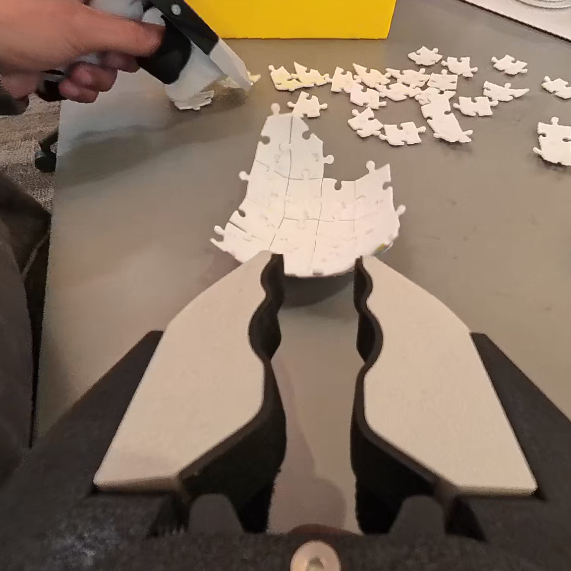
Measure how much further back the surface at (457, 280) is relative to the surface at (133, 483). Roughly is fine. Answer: 18cm.
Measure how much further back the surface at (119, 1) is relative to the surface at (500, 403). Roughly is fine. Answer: 21cm.
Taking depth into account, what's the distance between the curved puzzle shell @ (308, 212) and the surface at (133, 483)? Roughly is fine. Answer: 21cm.
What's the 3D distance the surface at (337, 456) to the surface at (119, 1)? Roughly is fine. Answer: 32cm.
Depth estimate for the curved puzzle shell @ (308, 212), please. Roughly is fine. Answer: 25cm.
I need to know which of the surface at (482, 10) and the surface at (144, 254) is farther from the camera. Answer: The surface at (482, 10).
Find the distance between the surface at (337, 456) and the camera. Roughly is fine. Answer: 19cm.
